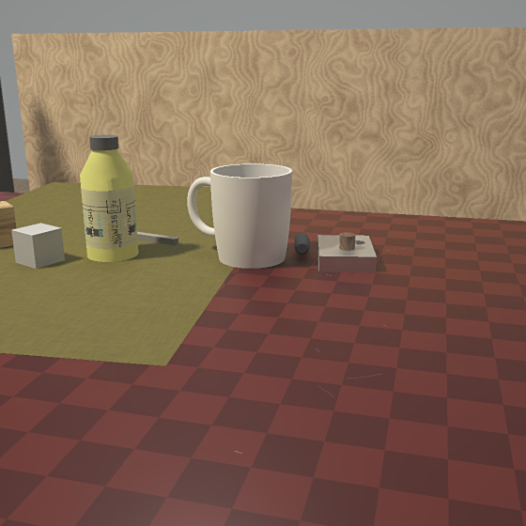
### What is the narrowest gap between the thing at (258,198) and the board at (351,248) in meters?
0.034

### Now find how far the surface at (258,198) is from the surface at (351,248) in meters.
0.115

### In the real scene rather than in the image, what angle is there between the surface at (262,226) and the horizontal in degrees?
86

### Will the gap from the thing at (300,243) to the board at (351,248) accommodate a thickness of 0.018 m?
no

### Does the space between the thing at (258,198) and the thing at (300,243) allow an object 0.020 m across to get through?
no

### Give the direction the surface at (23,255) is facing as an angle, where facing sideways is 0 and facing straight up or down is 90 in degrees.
0

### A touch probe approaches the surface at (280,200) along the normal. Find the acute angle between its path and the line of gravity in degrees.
88

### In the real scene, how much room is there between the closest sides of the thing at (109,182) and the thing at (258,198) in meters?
0.059

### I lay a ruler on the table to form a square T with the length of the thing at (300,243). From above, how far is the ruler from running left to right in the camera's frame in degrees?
3

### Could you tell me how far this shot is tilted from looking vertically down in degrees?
72

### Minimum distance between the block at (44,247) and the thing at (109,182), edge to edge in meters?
0.025

